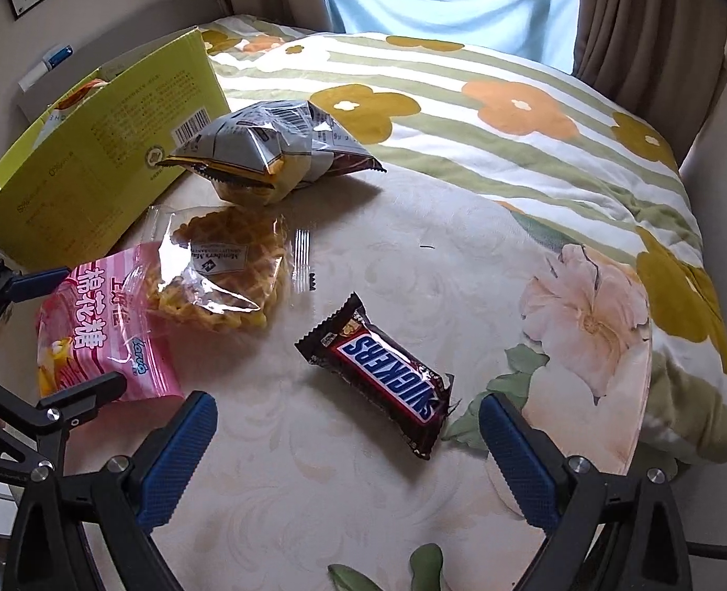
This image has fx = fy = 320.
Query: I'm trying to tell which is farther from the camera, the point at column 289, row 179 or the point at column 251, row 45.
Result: the point at column 251, row 45
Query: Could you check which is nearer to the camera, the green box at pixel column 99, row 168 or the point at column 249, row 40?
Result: the green box at pixel column 99, row 168
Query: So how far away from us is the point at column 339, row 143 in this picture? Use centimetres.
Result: 19.4 cm
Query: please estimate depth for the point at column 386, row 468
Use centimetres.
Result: 13.3 cm
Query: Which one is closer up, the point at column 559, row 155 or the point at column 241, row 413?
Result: the point at column 241, row 413
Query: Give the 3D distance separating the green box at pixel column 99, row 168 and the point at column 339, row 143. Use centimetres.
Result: 18.5 cm
